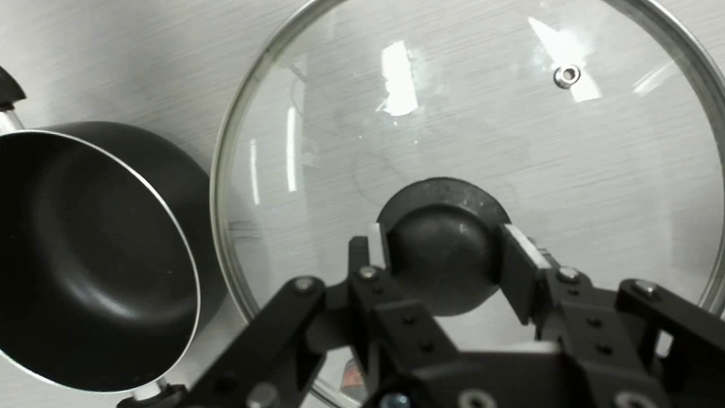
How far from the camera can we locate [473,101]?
0.369 meters

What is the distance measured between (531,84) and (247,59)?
10.05 inches

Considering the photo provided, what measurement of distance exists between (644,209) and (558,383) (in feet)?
1.208

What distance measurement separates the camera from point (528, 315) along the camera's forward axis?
13.9 cm

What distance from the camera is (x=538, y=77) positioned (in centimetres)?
35.7

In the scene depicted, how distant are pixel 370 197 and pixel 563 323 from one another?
1.023 feet

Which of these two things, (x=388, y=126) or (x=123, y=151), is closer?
(x=123, y=151)

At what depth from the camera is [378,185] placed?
403 mm

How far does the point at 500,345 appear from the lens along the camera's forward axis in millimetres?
441

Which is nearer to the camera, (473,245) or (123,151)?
(473,245)

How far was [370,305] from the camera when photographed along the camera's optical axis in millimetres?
110

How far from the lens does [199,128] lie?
411 millimetres

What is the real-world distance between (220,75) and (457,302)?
0.330 meters

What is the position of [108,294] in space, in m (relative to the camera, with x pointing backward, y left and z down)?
(-0.466, 0.287, 0.100)

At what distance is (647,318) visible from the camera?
113mm

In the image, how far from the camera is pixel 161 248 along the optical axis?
45.1cm

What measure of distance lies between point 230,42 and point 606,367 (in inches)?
15.36

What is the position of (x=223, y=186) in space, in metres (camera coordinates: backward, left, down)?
(-0.224, 0.076, -0.010)

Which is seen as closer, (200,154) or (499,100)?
(499,100)

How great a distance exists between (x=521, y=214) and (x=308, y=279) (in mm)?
322

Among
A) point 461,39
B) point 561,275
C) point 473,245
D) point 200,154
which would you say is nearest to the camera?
point 561,275

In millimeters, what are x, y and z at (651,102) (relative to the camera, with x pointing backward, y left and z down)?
(-354, -244, -88)

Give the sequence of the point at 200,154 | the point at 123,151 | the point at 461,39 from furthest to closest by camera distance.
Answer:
the point at 200,154 > the point at 461,39 > the point at 123,151
